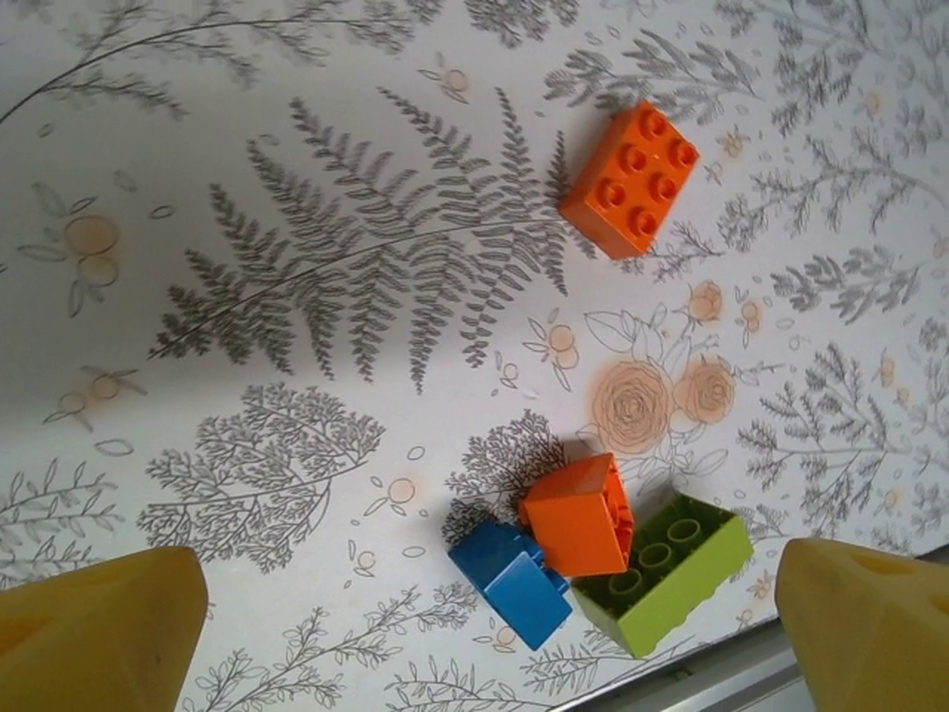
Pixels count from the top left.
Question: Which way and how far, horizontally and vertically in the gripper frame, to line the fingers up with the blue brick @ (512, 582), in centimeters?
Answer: right 0.8cm, then down 7.2cm

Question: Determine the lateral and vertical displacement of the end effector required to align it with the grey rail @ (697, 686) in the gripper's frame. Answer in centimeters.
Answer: right 9.2cm, then down 16.5cm

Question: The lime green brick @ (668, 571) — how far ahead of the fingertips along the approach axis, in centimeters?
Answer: 9.0cm

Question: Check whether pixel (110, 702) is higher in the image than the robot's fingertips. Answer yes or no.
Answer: no

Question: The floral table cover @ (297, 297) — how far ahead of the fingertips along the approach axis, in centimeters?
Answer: 10.5cm

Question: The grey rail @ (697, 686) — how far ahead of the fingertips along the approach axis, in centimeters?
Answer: 9.2cm

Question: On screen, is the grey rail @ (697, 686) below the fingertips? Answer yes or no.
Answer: yes

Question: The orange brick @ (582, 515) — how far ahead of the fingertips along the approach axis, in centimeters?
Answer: 8.5cm

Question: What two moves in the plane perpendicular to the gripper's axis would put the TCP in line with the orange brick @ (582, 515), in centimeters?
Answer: right 3.3cm, then down 6.3cm

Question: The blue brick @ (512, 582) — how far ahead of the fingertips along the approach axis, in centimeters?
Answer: 6.4cm

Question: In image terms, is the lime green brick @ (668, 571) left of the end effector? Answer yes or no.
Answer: no

